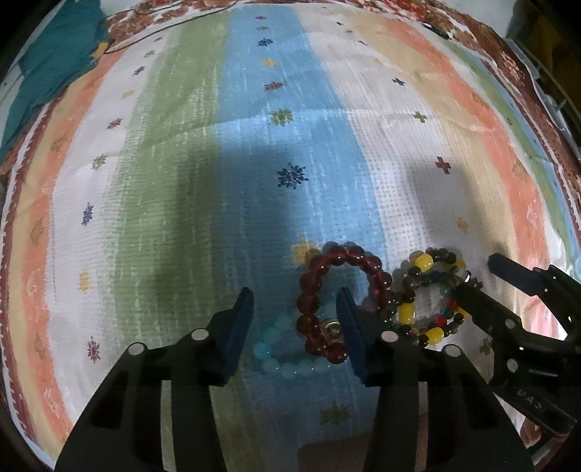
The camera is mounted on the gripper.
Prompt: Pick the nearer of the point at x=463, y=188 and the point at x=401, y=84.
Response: the point at x=463, y=188

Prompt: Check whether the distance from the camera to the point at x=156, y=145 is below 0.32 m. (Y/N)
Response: Y.

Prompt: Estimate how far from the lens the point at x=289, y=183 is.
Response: I'd estimate 0.159 m.

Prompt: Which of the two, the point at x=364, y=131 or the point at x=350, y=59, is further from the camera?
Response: I think the point at x=350, y=59.

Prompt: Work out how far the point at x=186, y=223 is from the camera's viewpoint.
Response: I'd estimate 0.145 m.

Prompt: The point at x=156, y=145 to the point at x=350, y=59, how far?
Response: 0.247 m

